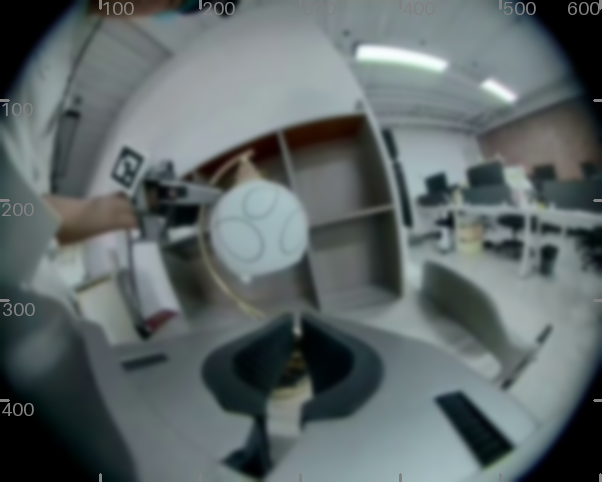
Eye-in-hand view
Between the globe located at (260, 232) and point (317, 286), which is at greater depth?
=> Point (317, 286)
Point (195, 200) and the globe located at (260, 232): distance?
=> 14.8 cm
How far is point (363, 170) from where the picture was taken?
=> 44.9 cm
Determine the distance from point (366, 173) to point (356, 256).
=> 30.1 cm
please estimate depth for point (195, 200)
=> 19.0 cm
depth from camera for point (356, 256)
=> 50.8 cm
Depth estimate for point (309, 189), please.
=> 48.6 cm
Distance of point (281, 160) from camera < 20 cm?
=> No
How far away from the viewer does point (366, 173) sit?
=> 44.6 cm
